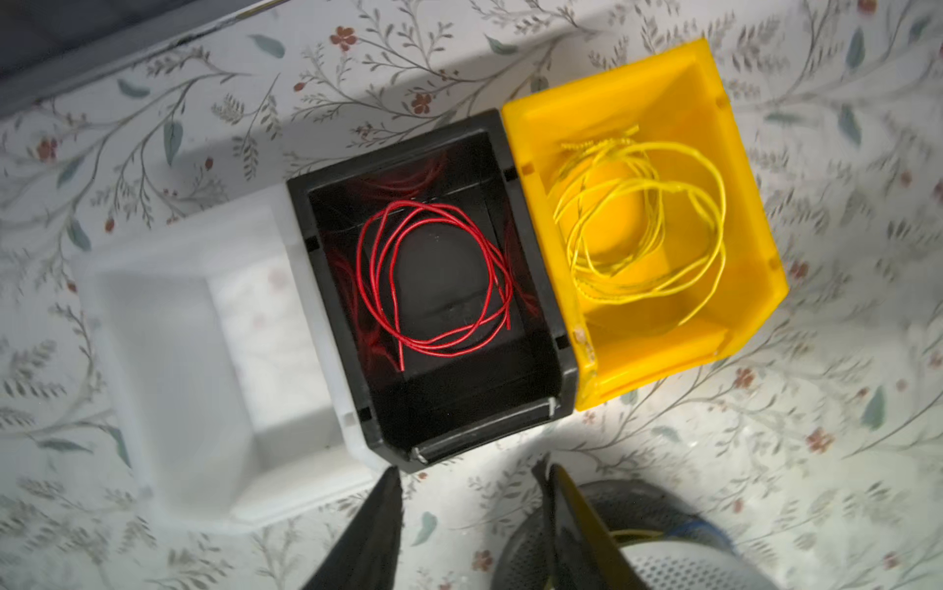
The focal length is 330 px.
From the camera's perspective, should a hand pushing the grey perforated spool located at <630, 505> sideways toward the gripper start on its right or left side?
right
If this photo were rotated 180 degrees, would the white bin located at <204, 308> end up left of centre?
no
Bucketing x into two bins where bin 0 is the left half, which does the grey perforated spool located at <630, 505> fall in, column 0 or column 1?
column 1
